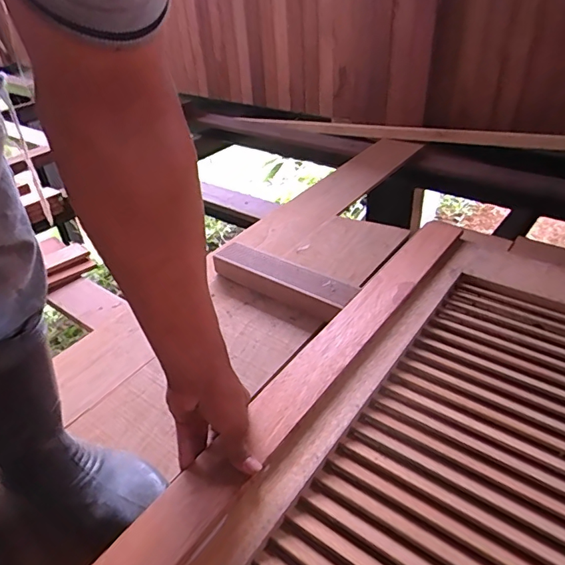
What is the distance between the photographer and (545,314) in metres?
0.693

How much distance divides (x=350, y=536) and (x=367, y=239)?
701 millimetres

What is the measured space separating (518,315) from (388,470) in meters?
0.341

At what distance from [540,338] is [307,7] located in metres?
1.501

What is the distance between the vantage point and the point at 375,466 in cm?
51.1

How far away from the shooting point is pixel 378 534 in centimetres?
45.3

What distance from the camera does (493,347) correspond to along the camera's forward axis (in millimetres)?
652

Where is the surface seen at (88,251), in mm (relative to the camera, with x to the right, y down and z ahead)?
(-460, -74, 1116)

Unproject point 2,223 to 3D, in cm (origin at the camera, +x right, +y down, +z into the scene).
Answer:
(-24.4, -5.1, 40.9)

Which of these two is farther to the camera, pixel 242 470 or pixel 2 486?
pixel 2 486

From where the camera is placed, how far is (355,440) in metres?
0.538

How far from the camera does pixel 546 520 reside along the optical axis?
45.4 cm

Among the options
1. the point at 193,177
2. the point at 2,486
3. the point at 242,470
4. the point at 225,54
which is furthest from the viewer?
the point at 225,54

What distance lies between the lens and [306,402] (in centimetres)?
55.5

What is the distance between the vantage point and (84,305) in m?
0.938

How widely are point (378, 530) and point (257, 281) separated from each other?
0.514 meters

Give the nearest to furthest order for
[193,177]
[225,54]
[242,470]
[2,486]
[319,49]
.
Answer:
[193,177]
[242,470]
[2,486]
[319,49]
[225,54]

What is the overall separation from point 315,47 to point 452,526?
1702 millimetres

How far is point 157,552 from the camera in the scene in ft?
1.415

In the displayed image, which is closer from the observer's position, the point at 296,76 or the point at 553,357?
the point at 553,357

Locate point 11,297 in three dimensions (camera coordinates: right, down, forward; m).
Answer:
(-0.251, 0.014, 0.436)

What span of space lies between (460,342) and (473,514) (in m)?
0.250

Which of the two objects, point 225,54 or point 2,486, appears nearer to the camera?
point 2,486
